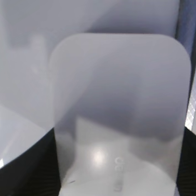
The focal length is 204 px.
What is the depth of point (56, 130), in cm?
9.8
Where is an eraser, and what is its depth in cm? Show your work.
Location: (119, 92)
Edges: (54, 116), (185, 116)
Apparent size = 185 − 54 = 131 px
Physical size ≈ 6.1 cm
Distance = focal length × physical size / apparent size = 204 × 6.1 / 131 = 9.5 cm
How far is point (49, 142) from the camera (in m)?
0.093
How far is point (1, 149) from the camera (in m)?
0.147
